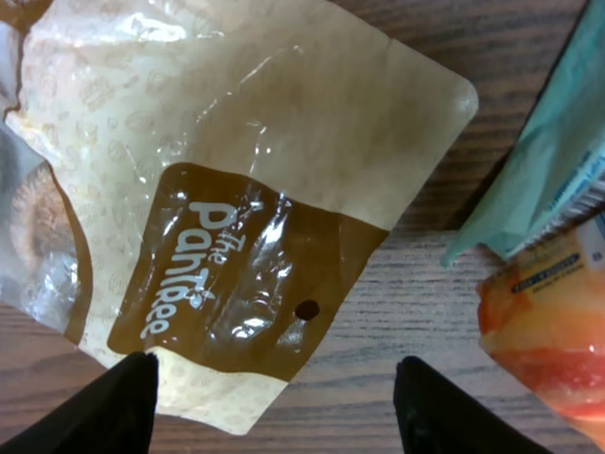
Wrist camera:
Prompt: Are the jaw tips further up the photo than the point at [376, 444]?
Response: yes

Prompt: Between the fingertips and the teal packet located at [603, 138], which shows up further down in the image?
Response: the fingertips

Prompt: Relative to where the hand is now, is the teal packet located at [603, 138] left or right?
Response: right

